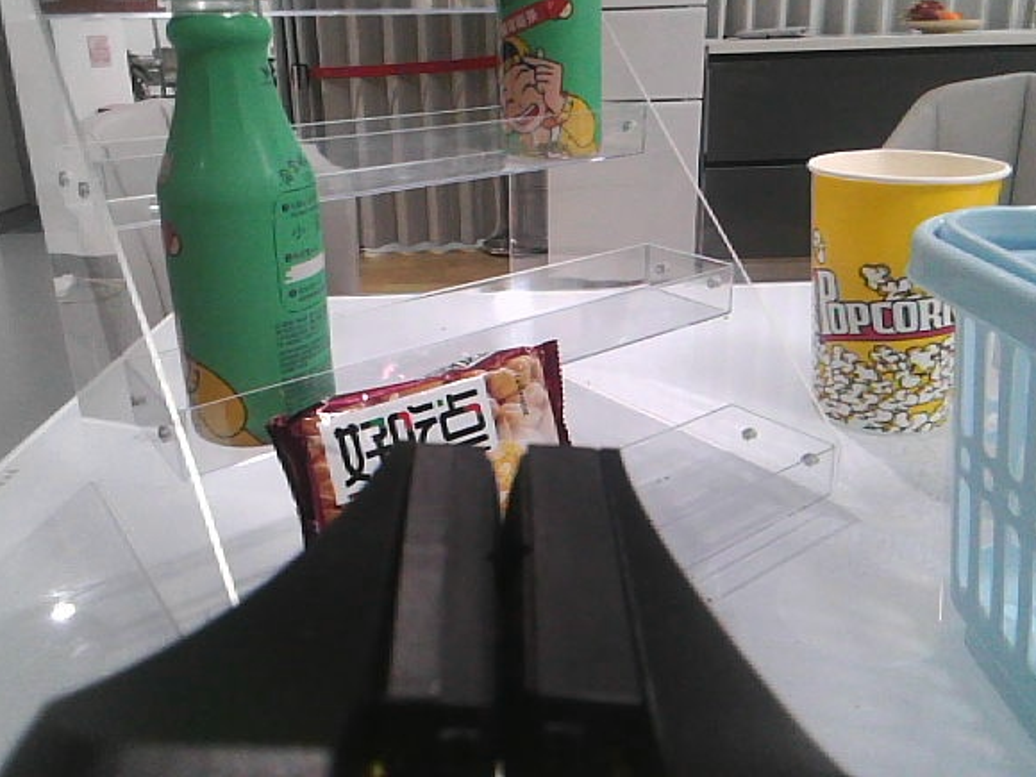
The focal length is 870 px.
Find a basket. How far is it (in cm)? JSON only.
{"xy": [1015, 438], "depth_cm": 33.1}
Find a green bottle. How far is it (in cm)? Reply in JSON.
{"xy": [240, 224], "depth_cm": 35.5}
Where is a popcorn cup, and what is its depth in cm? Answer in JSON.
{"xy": [881, 295], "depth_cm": 56.2}
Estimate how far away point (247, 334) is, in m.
0.369
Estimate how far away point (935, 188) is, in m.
0.533
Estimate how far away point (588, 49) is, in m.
0.533
